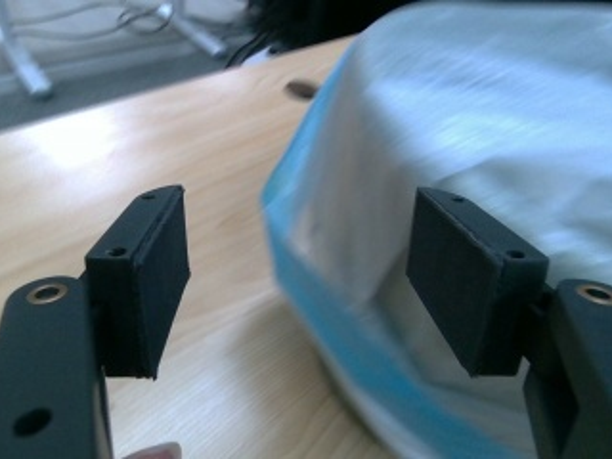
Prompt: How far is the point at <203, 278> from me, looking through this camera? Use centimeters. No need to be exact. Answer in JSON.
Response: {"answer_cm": 31}

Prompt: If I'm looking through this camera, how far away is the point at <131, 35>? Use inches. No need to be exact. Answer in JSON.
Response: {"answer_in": 71}

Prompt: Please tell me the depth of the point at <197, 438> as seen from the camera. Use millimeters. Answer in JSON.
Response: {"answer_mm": 239}

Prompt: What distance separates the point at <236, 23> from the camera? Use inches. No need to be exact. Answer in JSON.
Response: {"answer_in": 81}

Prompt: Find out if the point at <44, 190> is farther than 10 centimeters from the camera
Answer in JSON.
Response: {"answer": true}

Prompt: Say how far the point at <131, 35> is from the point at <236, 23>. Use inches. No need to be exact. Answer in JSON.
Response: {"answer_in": 21}

